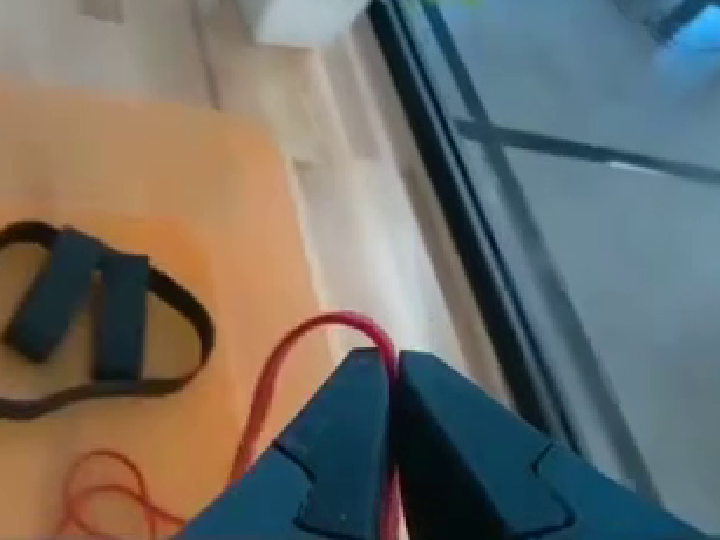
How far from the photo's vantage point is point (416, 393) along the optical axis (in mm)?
92

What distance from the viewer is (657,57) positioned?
3.082 m

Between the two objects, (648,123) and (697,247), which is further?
(648,123)

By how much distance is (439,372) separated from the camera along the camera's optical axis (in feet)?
0.323

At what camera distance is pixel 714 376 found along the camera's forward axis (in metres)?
2.065

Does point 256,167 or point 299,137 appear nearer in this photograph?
point 256,167

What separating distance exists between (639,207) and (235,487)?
245.8 centimetres

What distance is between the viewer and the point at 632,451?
1760 mm

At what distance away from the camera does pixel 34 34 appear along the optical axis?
1.272ft

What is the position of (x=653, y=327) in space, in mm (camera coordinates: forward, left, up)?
(2061, -776, -151)

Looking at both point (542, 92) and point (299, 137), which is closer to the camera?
point (299, 137)

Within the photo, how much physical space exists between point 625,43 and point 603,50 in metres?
0.171

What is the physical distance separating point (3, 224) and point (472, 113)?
199.8 cm

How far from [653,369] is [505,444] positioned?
79.91 inches

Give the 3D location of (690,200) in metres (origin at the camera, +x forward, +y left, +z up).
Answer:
(2.550, -1.086, 0.229)

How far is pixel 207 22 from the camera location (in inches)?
18.14

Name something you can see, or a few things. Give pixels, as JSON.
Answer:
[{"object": "black band", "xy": [19, 320]}]

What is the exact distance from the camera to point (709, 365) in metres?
2.086
